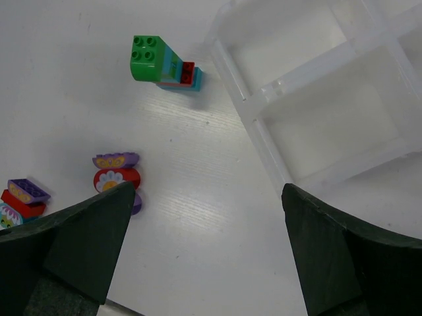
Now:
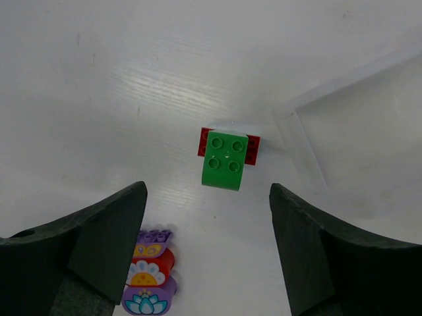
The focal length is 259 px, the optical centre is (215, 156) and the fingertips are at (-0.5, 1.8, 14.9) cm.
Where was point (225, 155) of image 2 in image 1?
[142, 48]
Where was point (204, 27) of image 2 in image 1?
out of view
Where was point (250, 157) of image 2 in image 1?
[186, 77]
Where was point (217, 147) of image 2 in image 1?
[137, 43]
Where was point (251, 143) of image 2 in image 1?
[186, 67]
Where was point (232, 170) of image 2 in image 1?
[146, 57]
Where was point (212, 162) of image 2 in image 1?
[134, 54]
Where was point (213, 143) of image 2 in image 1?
[134, 41]
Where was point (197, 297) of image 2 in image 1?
[158, 213]
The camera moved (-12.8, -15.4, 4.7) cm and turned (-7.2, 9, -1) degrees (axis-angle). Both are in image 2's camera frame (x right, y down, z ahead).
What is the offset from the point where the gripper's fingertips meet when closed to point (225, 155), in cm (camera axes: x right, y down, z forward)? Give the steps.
In image 1: (142, 48)
Lens distortion: small
With the camera's turn undone = (142, 48) rotated by (7.2, -9, 1) degrees = (91, -3)
Shift in y = -3 − 155 = -158 px
Pixels from centre = -3 − 156 = -159 px
Depth = (focal length × move down − pixels from centre × move ahead) / shift = (259 × (-15.4) − (-159) × 4.7) / (-158) = (-3988.6 − (-747.3)) / (-158) = -3241.3 / (-158) = 20.5 cm
Right of the camera = (x − centre x) × depth / focal length = (225 − 215) × 20.5 / 259 = 0.8 cm
Down from the camera = (y − centre y) × depth / focal length = (155 − 156) × 20.5 / 259 = -0.1 cm
Offset = (right, down, depth) − fingertips = (0.8, -0.1, 20.5) − (-0.5, 1.8, 14.9) = (1.3, -1.9, 5.6) cm
Between the fingers? no
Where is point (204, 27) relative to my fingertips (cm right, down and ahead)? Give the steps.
In image 1: out of view, so can't triangulate
Depth ≈ 30.2 cm
Right of the camera ≈ -1.4 cm
Down from the camera ≈ -15.2 cm
Offset = (right, down, depth) − fingertips = (-1.4, -15.2, 30.2) − (-0.5, 1.8, 14.9) = (-0.9, -17.0, 15.3) cm
Between the fingers? no
